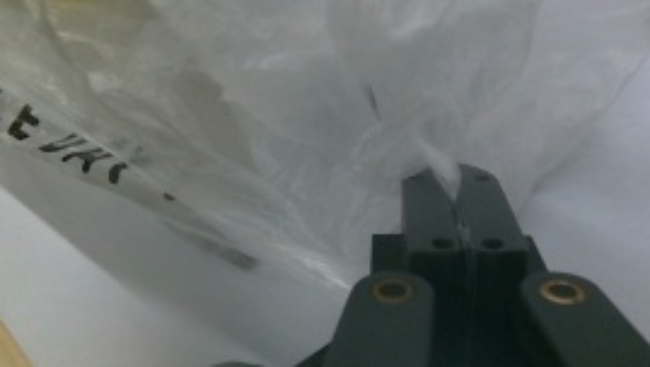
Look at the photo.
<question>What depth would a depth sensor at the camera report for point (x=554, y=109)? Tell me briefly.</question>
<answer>Roughly 164 millimetres.</answer>
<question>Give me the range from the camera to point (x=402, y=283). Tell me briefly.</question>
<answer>It's about 72 millimetres away.</answer>
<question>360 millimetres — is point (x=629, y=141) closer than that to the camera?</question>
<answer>Yes</answer>
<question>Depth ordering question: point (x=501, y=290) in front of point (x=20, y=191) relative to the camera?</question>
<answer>Yes</answer>
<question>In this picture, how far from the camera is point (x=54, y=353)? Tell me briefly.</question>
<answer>It's roughly 175 millimetres from the lens.</answer>
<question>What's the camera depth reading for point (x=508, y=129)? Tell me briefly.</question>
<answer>It's roughly 160 millimetres from the lens.</answer>
